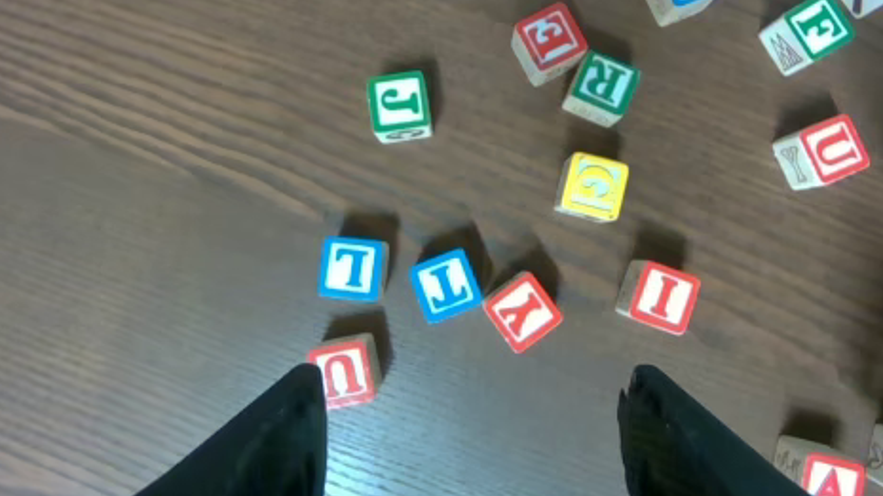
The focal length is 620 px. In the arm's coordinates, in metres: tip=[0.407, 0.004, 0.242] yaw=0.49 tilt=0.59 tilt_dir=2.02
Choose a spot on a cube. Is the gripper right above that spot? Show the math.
Cube: pixel (821, 154)
Spot straight below the gripper: (454, 307)
Offset right in the picture ≈ 0.191 m
Offset up in the picture ≈ 0.080 m
Picture right, in the arm's axes = (cos(yaw), sin(yaw)) = (cos(0.49), sin(0.49)) = (0.882, 0.471)
Picture up, in the arm's axes = (-sin(yaw), cos(yaw)) = (-0.471, 0.882)
Move = offset right × picture right + offset up × picture up = 0.191 × (0.882, 0.471) + 0.080 × (-0.471, 0.882) = (0.131, 0.161) m
New position = tip + move = (0.407, 0.004) + (0.131, 0.161) = (0.538, 0.165) m
Distance to move = √(0.131² + 0.161²) = 0.208 m
Lined up (within 0.02 m)? 0.208 ≥ 0.02, so no
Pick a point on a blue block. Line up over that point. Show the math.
Blue block: pixel (441, 276)
Spot straight below the gripper: (454, 307)
Offset right in the picture ≈ -0.007 m
Offset up in the picture ≈ 0.015 m
Picture right, in the arm's axes = (cos(yaw), sin(yaw)) = (cos(0.49), sin(0.49)) = (0.882, 0.471)
Picture up, in the arm's axes = (-sin(yaw), cos(yaw)) = (-0.471, 0.882)
Move = offset right × picture right + offset up × picture up = -0.007 × (0.882, 0.471) + 0.015 × (-0.471, 0.882) = (-0.013, 0.010) m
New position = tip + move = (0.407, 0.004) + (-0.013, 0.010) = (0.394, 0.014) m
Distance to move = √((-0.013)² + 0.010²) = 0.016 m
Lined up before moving (within 0.02 m)? 0.016 < 0.02, so yes
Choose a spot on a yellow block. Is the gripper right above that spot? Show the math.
Yellow block: pixel (589, 189)
Spot straight below the gripper: (454, 307)
Offset right in the picture ≈ 0.069 m
Offset up in the picture ≈ 0.061 m
Picture right, in the arm's axes = (cos(yaw), sin(yaw)) = (cos(0.49), sin(0.49)) = (0.882, 0.471)
Picture up, in the arm's axes = (-sin(yaw), cos(yaw)) = (-0.471, 0.882)
Move = offset right × picture right + offset up × picture up = 0.069 × (0.882, 0.471) + 0.061 × (-0.471, 0.882) = (0.032, 0.086) m
New position = tip + move = (0.407, 0.004) + (0.032, 0.086) = (0.439, 0.090) m
Distance to move = √(0.032² + 0.086²) = 0.092 m
Lined up (within 0.02 m)? 0.092 ≥ 0.02, so no
